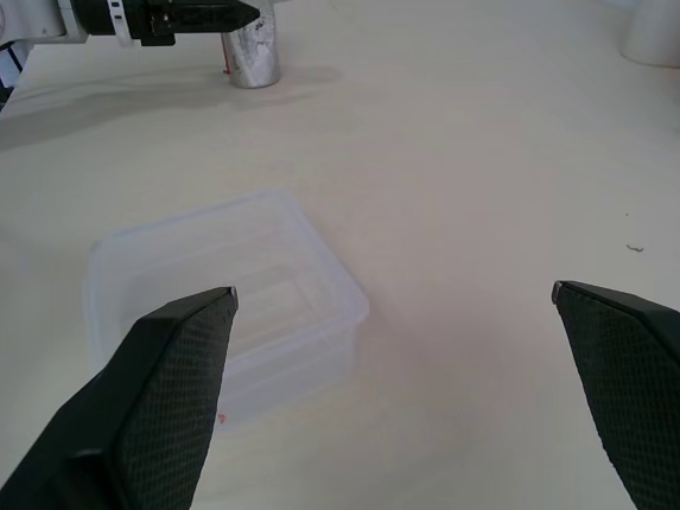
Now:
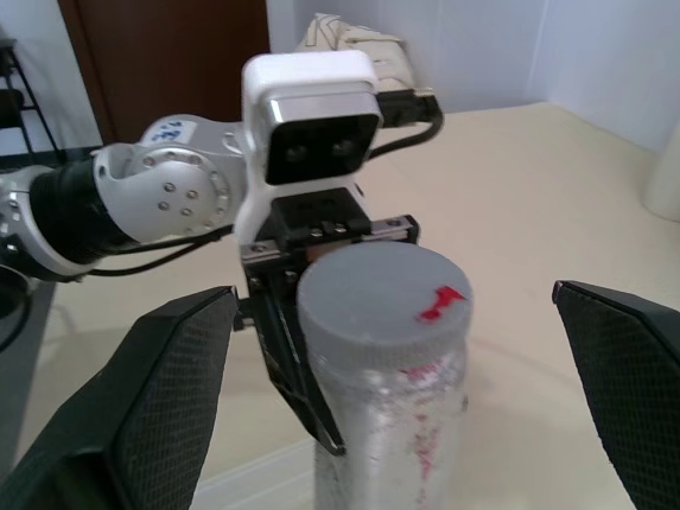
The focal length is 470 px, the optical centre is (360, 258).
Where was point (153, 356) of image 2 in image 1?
on the gripper
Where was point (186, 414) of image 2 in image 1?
on the gripper
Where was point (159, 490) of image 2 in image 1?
on the gripper
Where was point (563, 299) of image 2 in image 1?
on the gripper
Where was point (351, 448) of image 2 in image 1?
moved
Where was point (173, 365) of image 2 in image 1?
on the gripper
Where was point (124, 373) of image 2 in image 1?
on the gripper
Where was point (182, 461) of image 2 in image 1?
on the gripper
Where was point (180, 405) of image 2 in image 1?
on the gripper
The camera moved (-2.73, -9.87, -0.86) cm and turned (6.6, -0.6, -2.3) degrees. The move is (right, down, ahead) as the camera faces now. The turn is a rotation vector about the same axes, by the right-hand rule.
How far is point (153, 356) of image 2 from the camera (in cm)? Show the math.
Same point in image 1: it moves with the camera, so can't triangulate
Depth ≈ 6.8 cm
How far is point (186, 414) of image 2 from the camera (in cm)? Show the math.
Same point in image 1: it moves with the camera, so can't triangulate
Depth ≈ 7.4 cm
